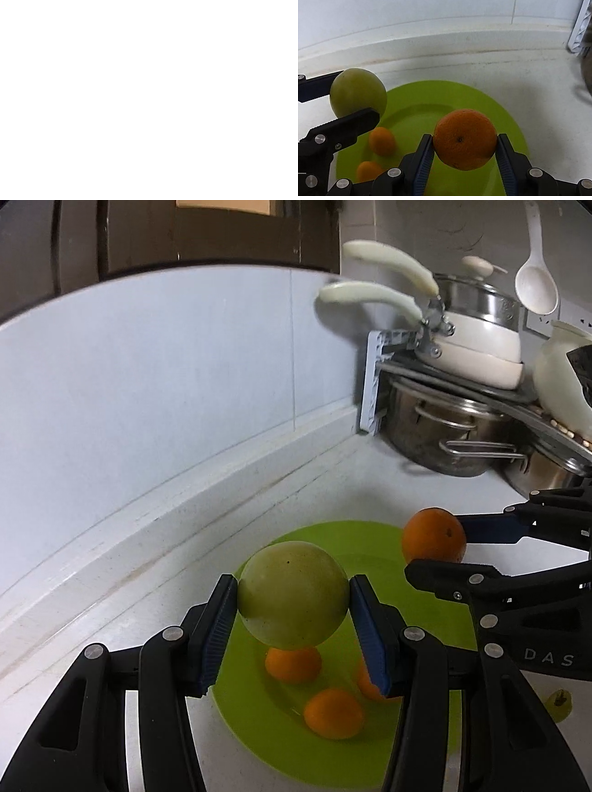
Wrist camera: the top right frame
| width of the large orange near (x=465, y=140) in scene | 4.1 cm |
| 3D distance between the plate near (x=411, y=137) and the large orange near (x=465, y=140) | 12.8 cm |
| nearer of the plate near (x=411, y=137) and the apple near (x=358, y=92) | the apple |
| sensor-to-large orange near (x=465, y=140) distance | 10.2 cm |
